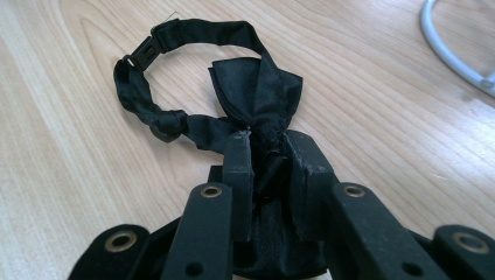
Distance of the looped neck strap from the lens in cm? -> About 10.9 cm.
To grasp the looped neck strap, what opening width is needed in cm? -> 8.8 cm wide.
